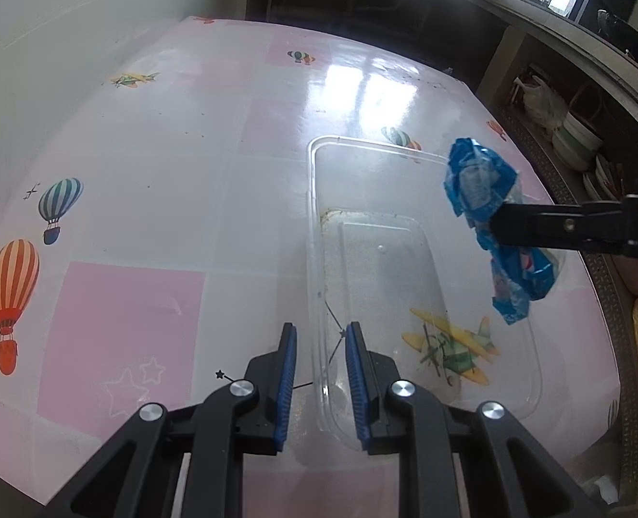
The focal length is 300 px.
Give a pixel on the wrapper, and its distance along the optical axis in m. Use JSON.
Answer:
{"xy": [475, 178], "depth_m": 0.117}

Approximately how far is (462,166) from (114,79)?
1.359ft

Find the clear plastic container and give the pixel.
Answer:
[364, 143]

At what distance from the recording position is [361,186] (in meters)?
0.218

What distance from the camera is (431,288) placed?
0.590 feet

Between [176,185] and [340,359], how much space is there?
0.158m

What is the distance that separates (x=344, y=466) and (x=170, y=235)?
0.531 ft

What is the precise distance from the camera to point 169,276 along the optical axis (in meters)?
0.152

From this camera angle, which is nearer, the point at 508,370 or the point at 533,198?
the point at 508,370

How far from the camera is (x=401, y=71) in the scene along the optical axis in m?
0.391

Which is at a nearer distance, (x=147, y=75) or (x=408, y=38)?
(x=147, y=75)

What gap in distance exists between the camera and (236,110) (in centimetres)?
24.8

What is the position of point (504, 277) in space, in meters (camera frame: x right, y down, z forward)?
(0.091, 0.009, 0.124)

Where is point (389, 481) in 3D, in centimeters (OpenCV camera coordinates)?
(3.5, 11.1, 11.3)

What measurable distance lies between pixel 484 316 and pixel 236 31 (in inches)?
21.98

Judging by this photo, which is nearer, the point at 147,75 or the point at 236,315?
the point at 236,315

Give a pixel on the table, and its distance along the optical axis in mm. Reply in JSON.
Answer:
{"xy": [171, 178], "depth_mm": 189}

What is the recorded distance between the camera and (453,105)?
36.2cm

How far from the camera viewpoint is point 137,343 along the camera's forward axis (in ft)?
0.419

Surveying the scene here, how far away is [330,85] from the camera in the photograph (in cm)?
30.9
